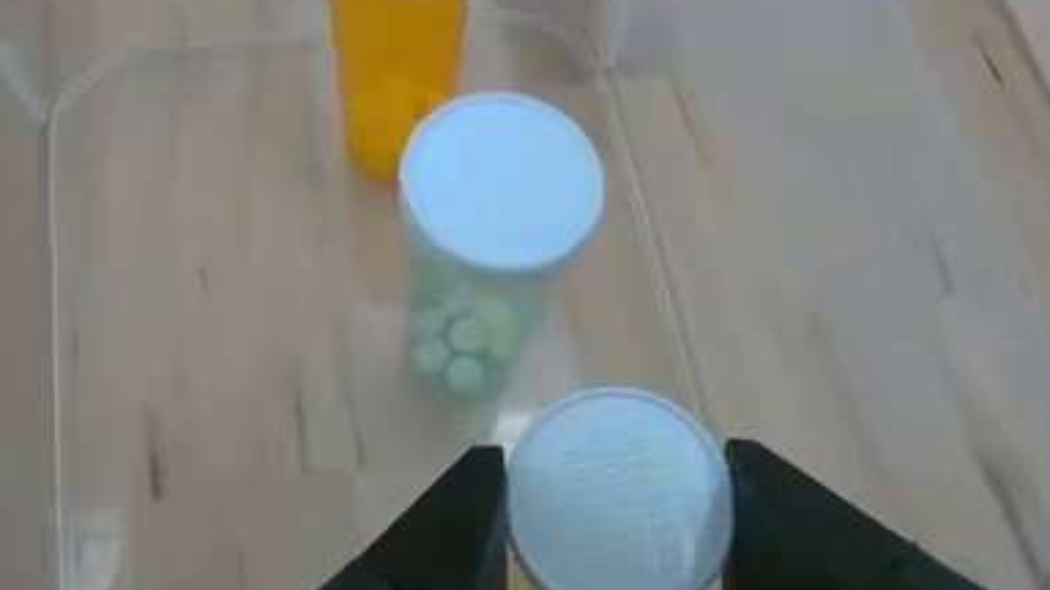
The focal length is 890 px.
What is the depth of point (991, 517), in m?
0.171
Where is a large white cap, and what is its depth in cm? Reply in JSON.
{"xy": [504, 167], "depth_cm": 11.1}
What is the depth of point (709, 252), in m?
0.186
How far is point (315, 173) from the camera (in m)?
0.184
